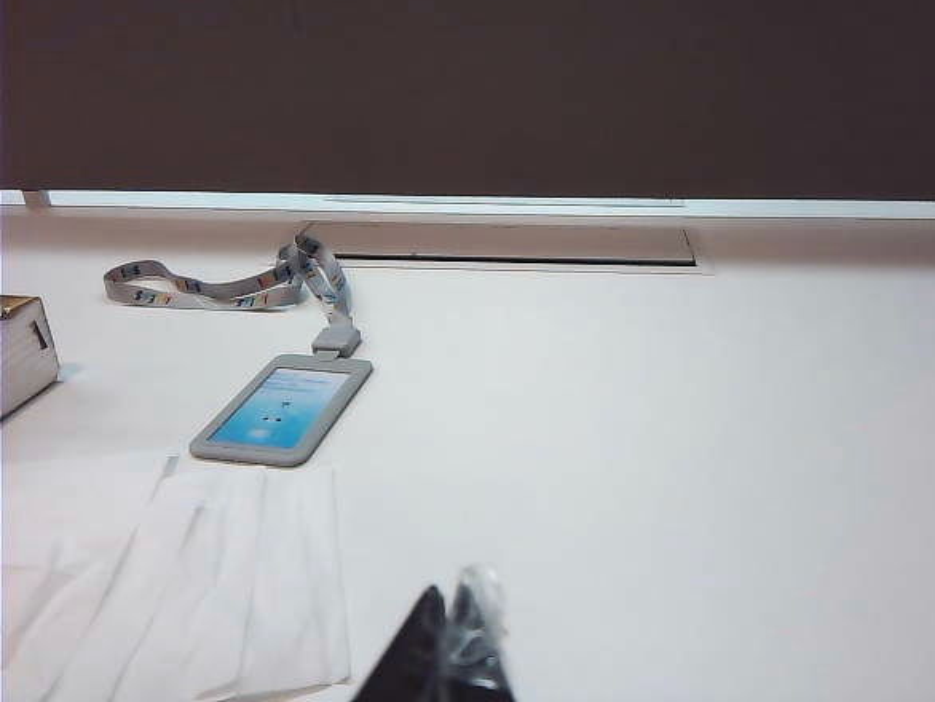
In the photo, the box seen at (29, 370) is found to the left of the gripper.
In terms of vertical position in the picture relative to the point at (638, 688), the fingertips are further up.
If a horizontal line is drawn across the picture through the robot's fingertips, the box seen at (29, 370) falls above it.
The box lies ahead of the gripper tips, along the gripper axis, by 0.289 m.
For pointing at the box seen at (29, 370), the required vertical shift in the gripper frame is down.
